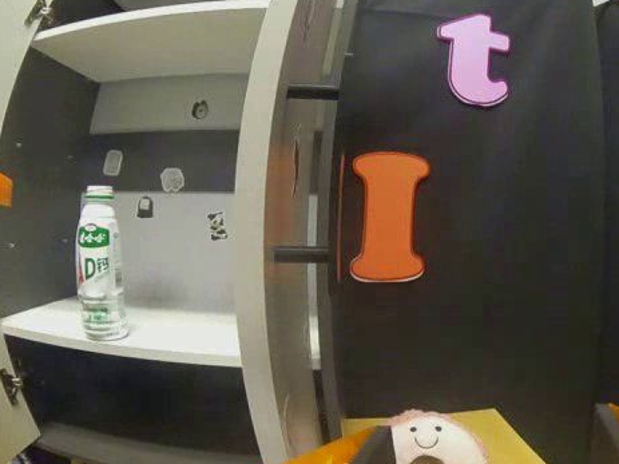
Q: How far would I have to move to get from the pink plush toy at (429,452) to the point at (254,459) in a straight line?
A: The real-world distance between the pink plush toy at (429,452) and the point at (254,459) is approximately 30.8 centimeters.
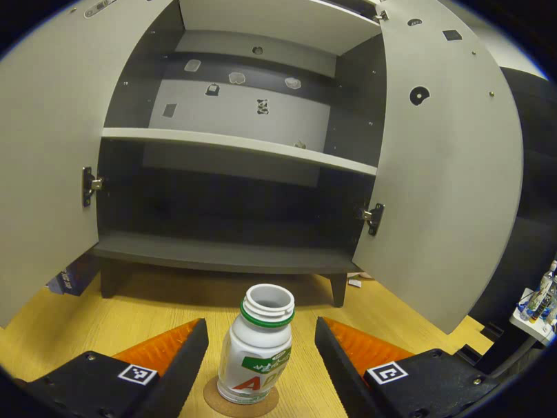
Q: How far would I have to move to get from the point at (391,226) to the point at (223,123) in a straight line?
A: The real-world distance between the point at (391,226) and the point at (223,123) is approximately 47.7 centimeters.
